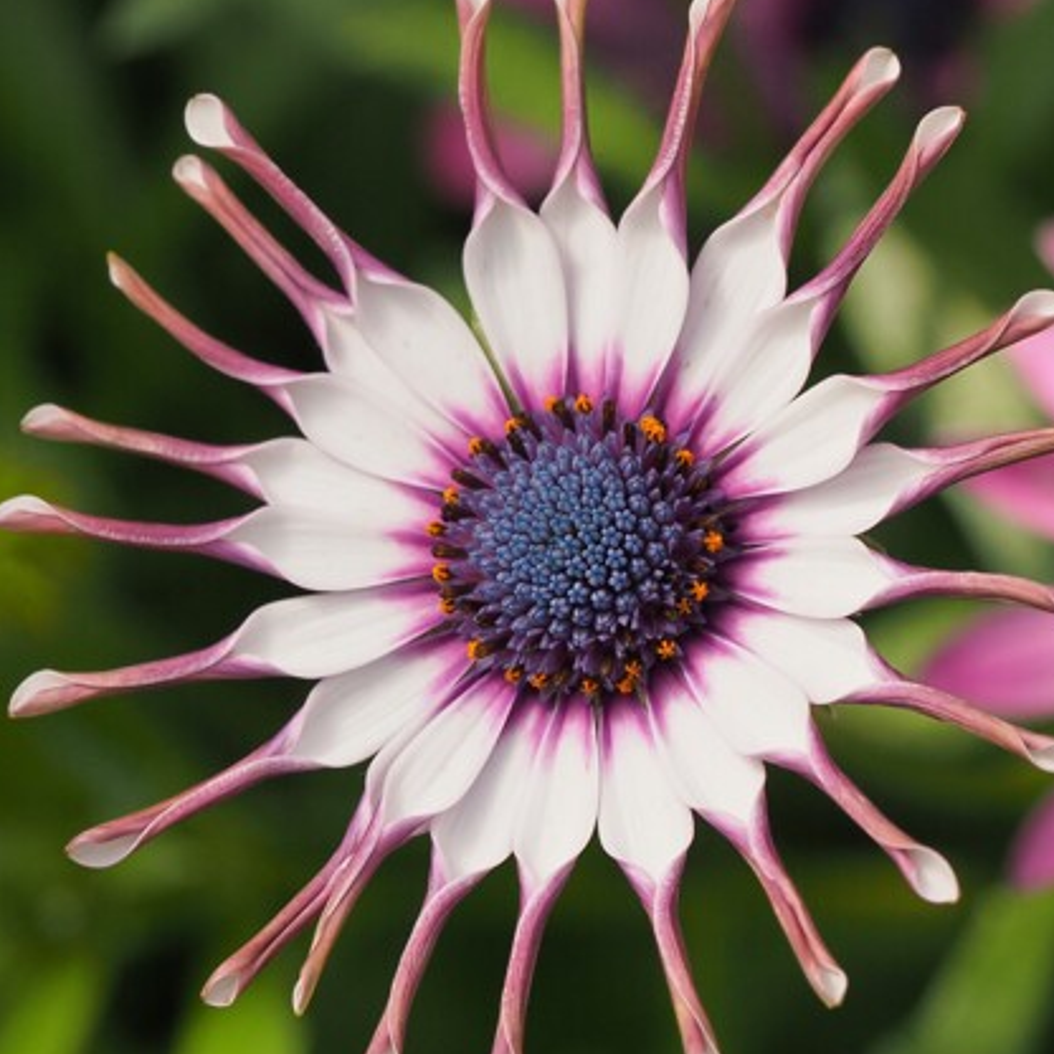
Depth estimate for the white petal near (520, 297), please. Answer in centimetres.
The depth is 18.9 cm.

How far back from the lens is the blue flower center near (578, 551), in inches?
It's 7.4 in away.

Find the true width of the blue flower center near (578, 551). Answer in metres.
About 0.013 m across.

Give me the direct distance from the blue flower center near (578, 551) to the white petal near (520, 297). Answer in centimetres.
They're about 1.2 cm apart.

